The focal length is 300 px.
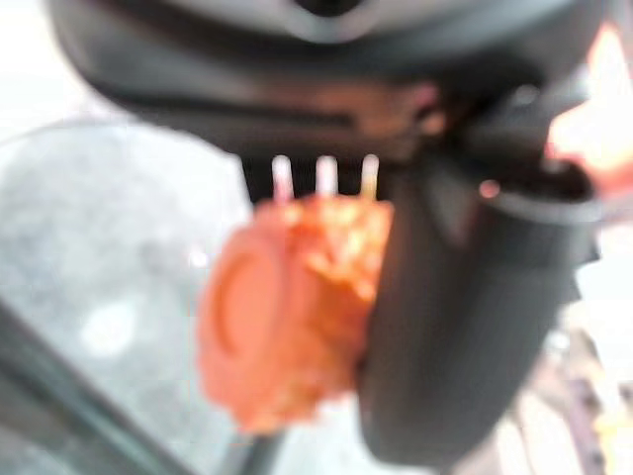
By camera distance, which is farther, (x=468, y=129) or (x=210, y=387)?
(x=210, y=387)

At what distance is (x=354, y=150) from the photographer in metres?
0.073

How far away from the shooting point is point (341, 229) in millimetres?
89

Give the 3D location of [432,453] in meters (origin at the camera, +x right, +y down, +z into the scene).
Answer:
(0.022, 0.044, 0.065)

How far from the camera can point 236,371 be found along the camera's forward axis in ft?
0.303

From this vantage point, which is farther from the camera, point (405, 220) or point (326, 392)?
point (326, 392)

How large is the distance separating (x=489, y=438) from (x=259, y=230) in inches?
3.14

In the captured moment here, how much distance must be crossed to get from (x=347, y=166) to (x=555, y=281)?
0.216ft

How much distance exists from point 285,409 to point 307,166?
0.251ft

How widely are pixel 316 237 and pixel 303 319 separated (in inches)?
0.97

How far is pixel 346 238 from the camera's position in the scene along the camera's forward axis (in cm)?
8.6

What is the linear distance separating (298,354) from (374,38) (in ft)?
0.223

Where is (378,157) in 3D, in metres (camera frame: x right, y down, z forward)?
(0.012, -0.023, 0.076)

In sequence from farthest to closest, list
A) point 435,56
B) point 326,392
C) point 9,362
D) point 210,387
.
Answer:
point 9,362, point 210,387, point 326,392, point 435,56

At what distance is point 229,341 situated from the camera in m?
0.096

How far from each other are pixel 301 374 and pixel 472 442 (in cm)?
4.1

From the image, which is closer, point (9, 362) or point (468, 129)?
point (468, 129)

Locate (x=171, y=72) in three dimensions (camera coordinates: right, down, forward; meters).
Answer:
(-0.024, -0.026, 0.044)

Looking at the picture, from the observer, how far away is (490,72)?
4.3cm

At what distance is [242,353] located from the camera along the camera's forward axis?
9.1 cm

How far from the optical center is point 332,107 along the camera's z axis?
5.0cm

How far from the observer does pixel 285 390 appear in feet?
0.263

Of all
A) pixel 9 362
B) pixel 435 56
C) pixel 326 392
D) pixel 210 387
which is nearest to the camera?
pixel 435 56
